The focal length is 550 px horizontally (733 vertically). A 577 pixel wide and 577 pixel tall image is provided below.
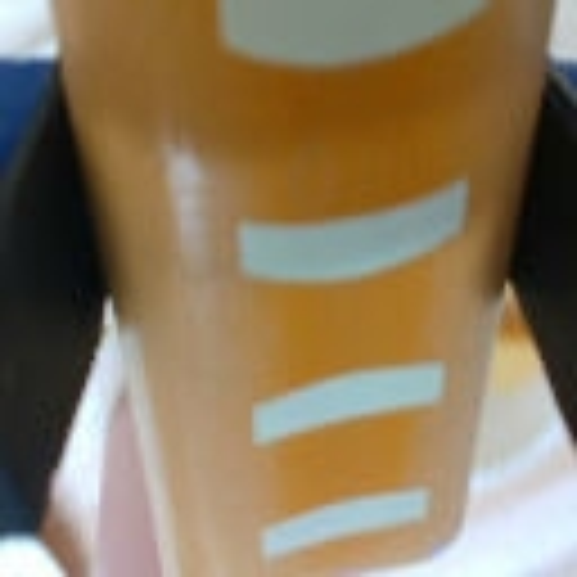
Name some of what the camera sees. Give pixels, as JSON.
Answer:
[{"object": "bread", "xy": [317, 295]}]

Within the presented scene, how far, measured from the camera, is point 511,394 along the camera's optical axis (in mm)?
306

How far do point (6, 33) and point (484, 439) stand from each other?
26.7 centimetres

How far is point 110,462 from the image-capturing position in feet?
0.937

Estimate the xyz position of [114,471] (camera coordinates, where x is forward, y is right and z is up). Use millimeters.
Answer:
(282, -88, -69)

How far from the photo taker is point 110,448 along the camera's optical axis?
0.289 metres

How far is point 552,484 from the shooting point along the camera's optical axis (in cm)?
39.4

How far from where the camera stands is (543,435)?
300 millimetres

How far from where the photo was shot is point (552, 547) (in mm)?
423

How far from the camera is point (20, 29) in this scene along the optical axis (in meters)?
0.221

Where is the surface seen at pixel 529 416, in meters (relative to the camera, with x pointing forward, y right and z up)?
(0.299, 0.128, -0.052)

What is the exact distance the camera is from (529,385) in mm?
303
